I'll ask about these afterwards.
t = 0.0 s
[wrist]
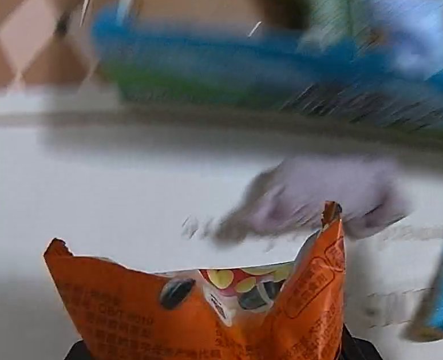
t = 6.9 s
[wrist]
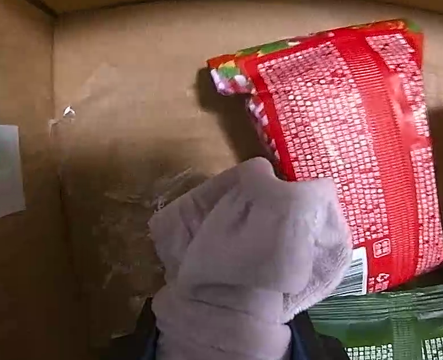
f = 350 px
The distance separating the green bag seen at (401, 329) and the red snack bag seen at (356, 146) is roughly 6.7cm.
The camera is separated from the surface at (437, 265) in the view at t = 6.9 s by 11.3cm.
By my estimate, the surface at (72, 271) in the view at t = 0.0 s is 7.4cm from the camera.
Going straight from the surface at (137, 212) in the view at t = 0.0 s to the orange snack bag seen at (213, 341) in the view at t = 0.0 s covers 16.1cm.
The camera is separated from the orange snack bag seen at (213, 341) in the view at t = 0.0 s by 7.2cm.
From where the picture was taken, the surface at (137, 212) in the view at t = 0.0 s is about 22.4cm away.
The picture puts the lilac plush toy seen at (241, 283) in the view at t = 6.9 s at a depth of 8.1cm.
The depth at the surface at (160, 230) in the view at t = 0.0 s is 22.5cm.
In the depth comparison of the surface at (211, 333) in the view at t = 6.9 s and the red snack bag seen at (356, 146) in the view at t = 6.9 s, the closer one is the surface at (211, 333) in the view at t = 6.9 s.
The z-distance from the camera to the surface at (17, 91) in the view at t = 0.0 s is 22.1cm.
